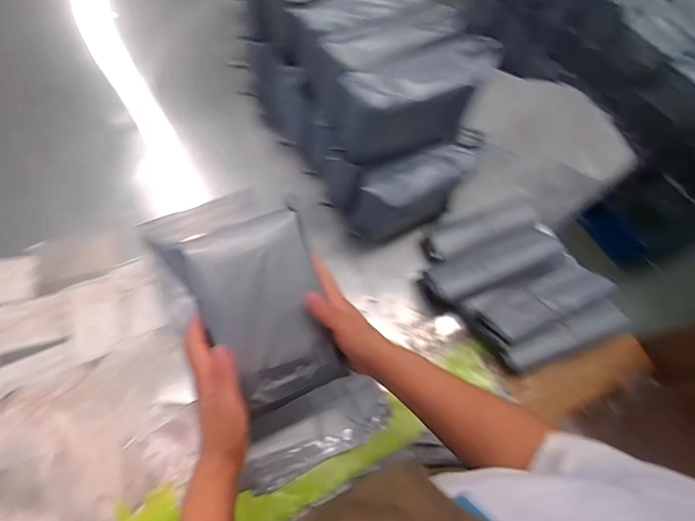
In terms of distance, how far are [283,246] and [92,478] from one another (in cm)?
40.6

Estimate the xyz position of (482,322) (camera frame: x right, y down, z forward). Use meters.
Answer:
(0.195, 0.090, 0.639)

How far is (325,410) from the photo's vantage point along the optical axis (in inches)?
23.32

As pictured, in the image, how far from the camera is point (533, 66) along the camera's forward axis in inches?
50.30

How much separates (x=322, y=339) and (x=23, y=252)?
0.52m

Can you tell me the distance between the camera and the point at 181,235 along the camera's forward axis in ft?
2.24

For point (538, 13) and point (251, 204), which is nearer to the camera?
point (251, 204)

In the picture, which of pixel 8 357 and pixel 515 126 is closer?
pixel 8 357

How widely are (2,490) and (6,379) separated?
0.14 meters

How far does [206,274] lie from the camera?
41.3 cm

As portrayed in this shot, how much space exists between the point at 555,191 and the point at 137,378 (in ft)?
2.73

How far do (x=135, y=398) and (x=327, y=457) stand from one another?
10.87 inches

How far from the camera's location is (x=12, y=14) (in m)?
0.87

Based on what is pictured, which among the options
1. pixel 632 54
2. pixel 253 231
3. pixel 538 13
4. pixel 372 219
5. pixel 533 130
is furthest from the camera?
pixel 538 13

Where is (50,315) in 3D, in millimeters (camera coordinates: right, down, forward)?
(-437, 81, 602)

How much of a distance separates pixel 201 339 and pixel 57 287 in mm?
379

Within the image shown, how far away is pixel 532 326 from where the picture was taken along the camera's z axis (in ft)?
2.04

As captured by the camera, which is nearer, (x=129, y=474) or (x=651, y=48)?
(x=129, y=474)

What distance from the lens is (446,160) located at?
668mm

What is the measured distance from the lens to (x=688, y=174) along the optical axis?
1.08 m

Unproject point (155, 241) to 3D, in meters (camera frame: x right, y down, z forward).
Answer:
(-0.309, -0.031, 0.669)

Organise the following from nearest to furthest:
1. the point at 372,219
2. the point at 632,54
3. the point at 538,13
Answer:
the point at 372,219
the point at 632,54
the point at 538,13

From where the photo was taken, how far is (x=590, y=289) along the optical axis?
2.272 feet
